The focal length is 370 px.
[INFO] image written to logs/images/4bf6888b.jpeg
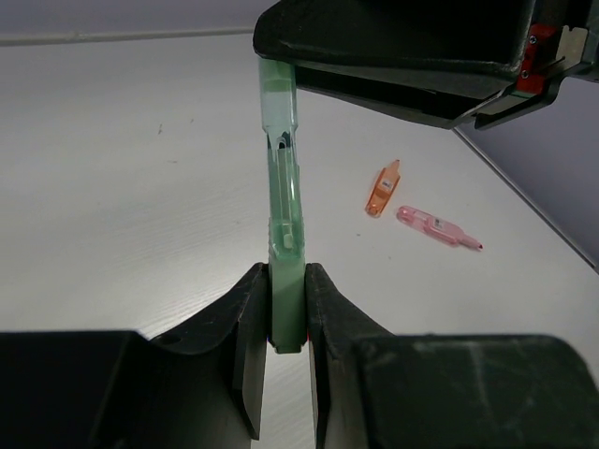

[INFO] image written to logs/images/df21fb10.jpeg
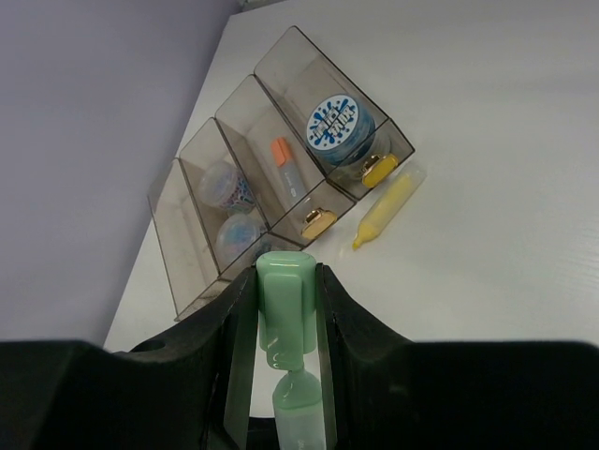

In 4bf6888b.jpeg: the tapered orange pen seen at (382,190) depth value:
46.4 centimetres
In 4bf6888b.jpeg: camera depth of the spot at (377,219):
45.1 centimetres
